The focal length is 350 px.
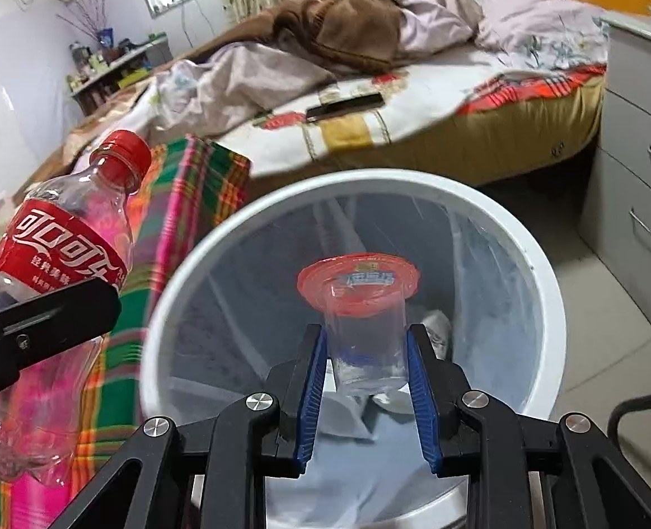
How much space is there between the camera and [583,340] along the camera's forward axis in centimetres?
55.0

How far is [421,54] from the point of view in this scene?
711mm

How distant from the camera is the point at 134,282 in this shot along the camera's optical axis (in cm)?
25.1

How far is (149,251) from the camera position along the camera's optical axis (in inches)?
10.80

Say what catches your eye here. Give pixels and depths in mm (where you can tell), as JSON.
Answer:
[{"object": "small clear cup", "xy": [363, 327]}, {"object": "bin", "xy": [530, 248], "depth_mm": 158}]

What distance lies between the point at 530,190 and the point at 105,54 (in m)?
2.805

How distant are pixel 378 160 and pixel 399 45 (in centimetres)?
40.1

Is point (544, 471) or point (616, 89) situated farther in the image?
point (616, 89)

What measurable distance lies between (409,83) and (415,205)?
538 millimetres

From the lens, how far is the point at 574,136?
524 millimetres

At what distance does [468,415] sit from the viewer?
2.74 inches

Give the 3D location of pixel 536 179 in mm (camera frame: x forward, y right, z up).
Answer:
(859, 617, 247)

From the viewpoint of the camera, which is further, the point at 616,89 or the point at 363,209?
the point at 616,89

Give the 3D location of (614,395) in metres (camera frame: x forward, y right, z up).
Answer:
(0.450, 0.540, -0.261)

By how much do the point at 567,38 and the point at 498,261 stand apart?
2.375 ft

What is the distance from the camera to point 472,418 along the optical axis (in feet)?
0.225

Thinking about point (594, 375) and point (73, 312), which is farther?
point (594, 375)

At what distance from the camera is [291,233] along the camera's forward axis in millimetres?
268
